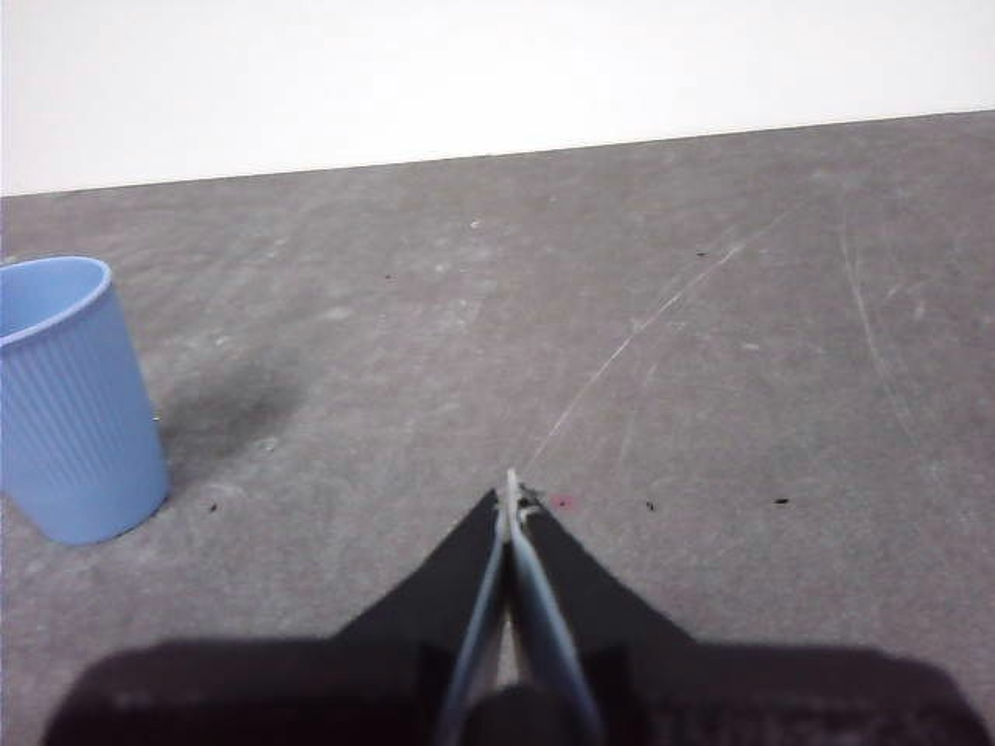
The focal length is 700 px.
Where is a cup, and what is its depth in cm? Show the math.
Position in the image: (81, 451)
Opposite edges: (83, 258), (83, 543)
Apparent span = 543 - 258 = 285 px
Physical span ≈ 12.1 cm
Depth = focal length · physical span / apparent span = 700 · 12.1 / 285 = 29.7 cm
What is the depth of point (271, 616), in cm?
26.4
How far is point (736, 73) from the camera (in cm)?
64.0
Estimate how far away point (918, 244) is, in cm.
45.2
